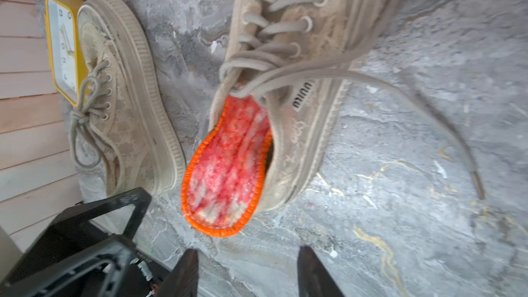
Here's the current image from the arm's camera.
If you packed items into a bag while scanning the picture left to right, would the shoe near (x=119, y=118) go in after the red-orange insole?
Answer:
no
To remove the shoe from the shot by discarding one half, left or right, which half goes?
Answer:
left
If the yellow clock is going to bump into the red-orange insole by moving sideways, it has to move which way in the picture, right or left?
Answer:
right
Towing the shoe and the red-orange insole away from the lens together, is the shoe the trailing one?
Answer:
no
Suppose I mirror this picture across its vertical axis. Would the yellow clock then appear on the right or left?
Answer:
right
Sorting by position in the frame with the highest in the image listed first, which of the shoe or the red-orange insole comes first?
Answer:
the shoe
